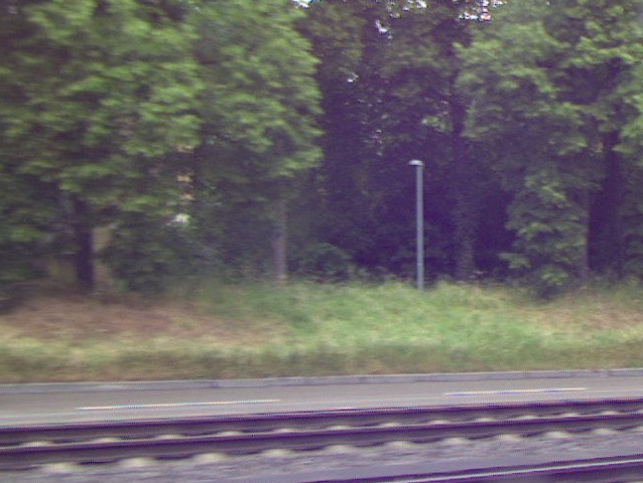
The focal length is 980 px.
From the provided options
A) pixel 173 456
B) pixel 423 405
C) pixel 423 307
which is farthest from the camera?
pixel 423 307

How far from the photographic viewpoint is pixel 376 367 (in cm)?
1975

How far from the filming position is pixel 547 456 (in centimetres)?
848

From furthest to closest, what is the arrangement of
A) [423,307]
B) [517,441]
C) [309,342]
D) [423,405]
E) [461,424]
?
[423,307] > [309,342] > [423,405] > [461,424] > [517,441]

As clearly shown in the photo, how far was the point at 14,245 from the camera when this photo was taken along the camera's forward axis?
2068 cm

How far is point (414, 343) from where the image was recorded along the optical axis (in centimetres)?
2059

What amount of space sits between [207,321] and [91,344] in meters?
2.97

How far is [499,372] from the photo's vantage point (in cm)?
2038

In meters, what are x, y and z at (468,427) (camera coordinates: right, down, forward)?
(1.62, 1.95, 10.47)

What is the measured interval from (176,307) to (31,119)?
4.61 m

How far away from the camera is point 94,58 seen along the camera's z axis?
19.5 meters

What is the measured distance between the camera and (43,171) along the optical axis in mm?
20099

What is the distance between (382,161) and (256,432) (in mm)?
24869

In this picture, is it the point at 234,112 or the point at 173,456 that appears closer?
the point at 173,456

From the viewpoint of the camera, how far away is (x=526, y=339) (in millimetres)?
21937

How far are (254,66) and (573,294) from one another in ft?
35.8

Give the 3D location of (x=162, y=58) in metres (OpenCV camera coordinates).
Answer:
(-3.04, -3.43, 19.83)

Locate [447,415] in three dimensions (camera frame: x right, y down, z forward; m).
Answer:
(1.54, 2.05, 11.76)

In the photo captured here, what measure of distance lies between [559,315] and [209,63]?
10.3m

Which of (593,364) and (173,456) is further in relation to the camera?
(593,364)

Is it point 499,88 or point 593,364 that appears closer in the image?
point 593,364

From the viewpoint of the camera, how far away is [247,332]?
20.5 m

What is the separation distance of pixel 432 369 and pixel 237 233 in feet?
44.0
